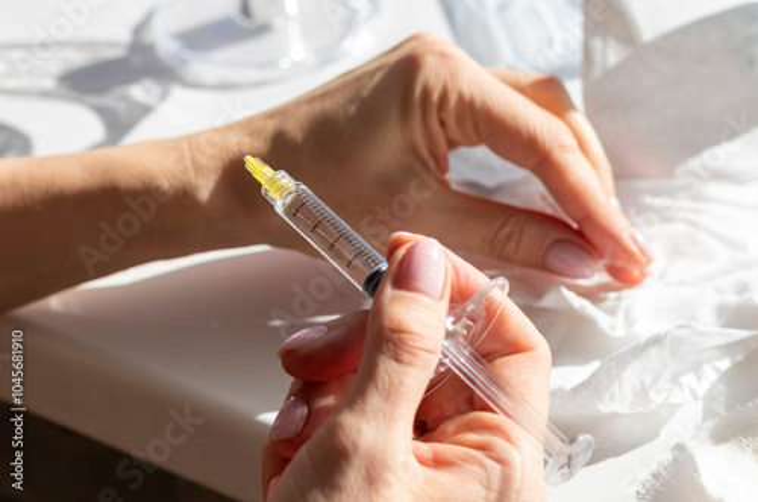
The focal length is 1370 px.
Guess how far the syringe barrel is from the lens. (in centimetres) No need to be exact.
roughly 41 centimetres
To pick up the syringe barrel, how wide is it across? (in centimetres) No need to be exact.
roughly 1 centimetre
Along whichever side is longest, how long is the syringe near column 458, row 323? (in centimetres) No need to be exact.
roughly 13 centimetres
